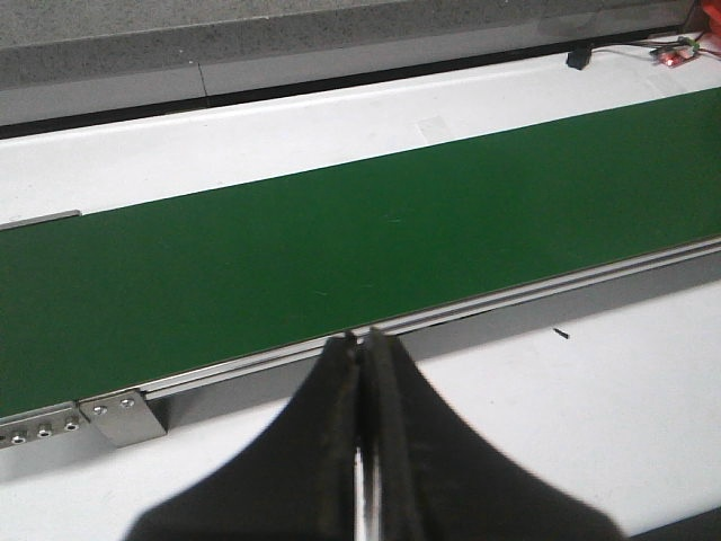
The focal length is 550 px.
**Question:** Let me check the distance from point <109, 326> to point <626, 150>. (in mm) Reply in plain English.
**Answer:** Close to 406 mm.

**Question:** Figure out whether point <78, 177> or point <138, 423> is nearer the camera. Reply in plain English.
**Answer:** Going with point <138, 423>.

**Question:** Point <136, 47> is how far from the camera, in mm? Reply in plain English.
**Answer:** 521 mm.

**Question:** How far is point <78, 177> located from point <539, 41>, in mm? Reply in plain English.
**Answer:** Looks like 522 mm.

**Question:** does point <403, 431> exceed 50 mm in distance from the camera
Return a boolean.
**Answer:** true

